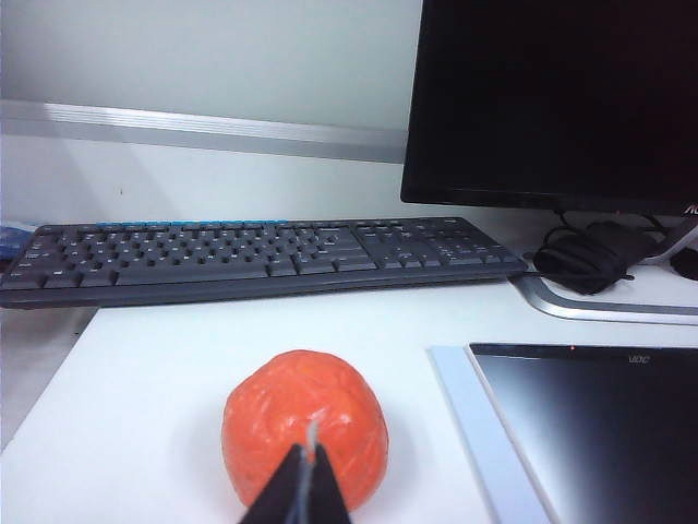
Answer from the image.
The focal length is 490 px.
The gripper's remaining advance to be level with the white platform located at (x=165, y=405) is 15 cm.
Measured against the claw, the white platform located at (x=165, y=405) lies left.
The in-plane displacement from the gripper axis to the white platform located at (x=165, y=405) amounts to 10 cm to the left and 13 cm down.
